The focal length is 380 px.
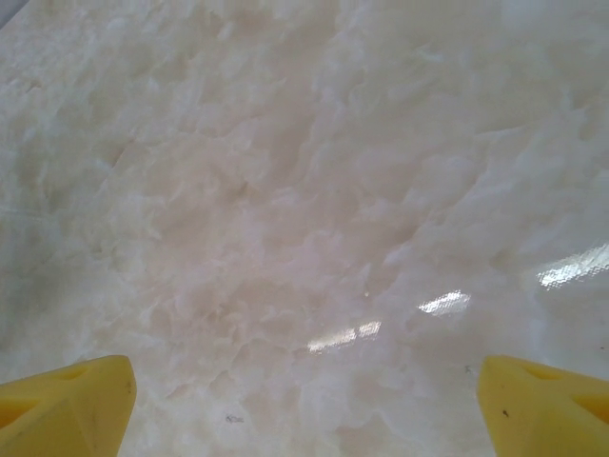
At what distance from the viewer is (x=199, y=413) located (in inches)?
9.79

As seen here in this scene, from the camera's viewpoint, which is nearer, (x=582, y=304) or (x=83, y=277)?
(x=582, y=304)

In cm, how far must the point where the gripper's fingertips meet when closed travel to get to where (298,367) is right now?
13.9

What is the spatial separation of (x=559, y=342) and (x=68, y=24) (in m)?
0.484

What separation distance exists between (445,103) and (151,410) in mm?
281

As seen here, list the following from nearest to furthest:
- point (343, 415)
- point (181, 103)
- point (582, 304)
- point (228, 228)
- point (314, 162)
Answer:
1. point (582, 304)
2. point (343, 415)
3. point (314, 162)
4. point (228, 228)
5. point (181, 103)

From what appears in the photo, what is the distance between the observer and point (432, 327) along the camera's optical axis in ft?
0.648

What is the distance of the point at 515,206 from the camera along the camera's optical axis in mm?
190

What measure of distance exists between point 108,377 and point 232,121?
0.219 m

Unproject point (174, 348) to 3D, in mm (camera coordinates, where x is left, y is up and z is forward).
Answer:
(92, -83, 264)

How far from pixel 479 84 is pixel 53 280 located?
363mm

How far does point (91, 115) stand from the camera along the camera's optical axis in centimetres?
33.7

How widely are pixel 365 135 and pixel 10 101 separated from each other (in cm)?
39.8

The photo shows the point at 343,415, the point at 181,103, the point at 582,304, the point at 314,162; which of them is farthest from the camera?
the point at 181,103

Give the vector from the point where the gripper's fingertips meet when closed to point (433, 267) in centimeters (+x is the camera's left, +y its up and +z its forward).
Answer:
(-6.9, 1.7, 10.8)

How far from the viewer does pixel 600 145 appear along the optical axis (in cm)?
17.8

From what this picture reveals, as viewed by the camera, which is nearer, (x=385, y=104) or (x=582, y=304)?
(x=582, y=304)

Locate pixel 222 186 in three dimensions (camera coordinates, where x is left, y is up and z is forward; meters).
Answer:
(0.059, 0.033, 0.267)

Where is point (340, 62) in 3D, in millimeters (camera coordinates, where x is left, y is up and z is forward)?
(-23, 110, 241)

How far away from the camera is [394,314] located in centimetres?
20.6

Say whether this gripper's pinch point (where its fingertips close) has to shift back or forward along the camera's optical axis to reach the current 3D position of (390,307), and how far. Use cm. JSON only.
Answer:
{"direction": "forward", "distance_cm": 11.4}

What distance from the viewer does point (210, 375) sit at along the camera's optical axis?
24.9 cm

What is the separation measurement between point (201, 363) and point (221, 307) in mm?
40

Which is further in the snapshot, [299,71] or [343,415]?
[299,71]

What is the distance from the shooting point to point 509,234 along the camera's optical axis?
189 millimetres

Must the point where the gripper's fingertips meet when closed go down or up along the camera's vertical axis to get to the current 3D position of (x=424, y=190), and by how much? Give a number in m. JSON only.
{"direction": "up", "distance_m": 0.059}

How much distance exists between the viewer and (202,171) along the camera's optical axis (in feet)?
0.905
